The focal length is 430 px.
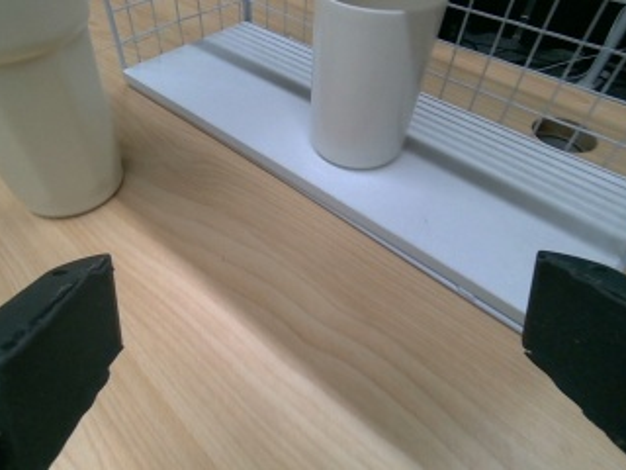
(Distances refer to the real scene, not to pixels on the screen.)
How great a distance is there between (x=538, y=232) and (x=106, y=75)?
1.244ft

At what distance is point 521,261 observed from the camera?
243 mm

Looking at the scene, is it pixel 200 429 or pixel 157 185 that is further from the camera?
pixel 157 185

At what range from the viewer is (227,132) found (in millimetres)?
308

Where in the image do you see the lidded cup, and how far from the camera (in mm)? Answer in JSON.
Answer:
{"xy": [24, 108], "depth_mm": 202}

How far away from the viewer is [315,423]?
0.637 feet

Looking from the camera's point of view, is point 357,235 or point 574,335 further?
point 357,235

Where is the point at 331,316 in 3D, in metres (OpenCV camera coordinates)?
(0.010, 0.044, 0.231)

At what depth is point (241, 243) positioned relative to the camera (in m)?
0.258

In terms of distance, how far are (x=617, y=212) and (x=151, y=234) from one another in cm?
29.0

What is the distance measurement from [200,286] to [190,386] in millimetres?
57

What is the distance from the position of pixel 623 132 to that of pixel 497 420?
0.291 metres

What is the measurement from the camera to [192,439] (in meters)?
0.184

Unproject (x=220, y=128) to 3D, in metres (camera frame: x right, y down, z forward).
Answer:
(-0.069, -0.079, 0.311)

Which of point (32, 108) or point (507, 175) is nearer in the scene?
point (32, 108)

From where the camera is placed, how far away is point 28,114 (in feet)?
0.671

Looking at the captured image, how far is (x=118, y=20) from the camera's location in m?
0.466

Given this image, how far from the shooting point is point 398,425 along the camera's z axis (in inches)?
7.75
